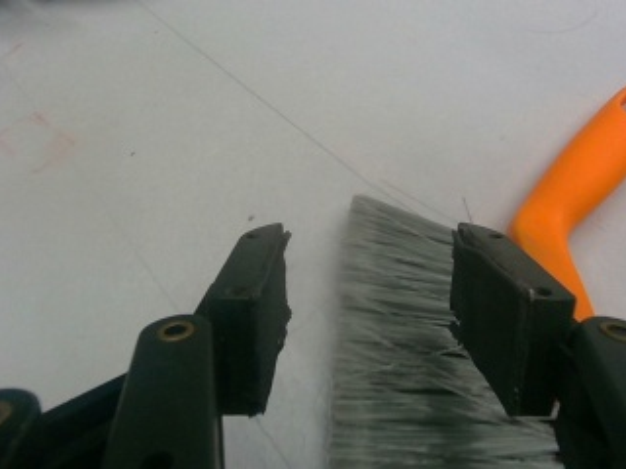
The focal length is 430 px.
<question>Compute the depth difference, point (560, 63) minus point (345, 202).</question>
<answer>How much farther point (560, 63) is than point (345, 202) from the camera: 1.2 inches.</answer>
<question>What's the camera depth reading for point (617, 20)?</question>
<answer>In this image, the depth of point (617, 20) is roughly 8.7 inches.</answer>
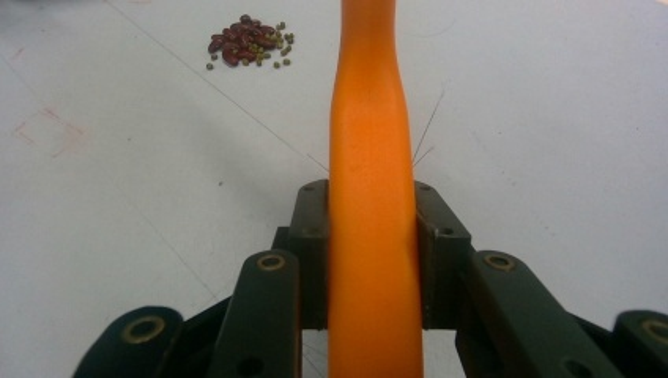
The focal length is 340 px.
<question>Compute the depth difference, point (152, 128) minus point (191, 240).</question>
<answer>How much farther point (152, 128) is than point (191, 240) from the camera: 1.5 inches.</answer>
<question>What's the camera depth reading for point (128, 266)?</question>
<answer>In this image, the depth of point (128, 266) is roughly 7.4 inches.</answer>
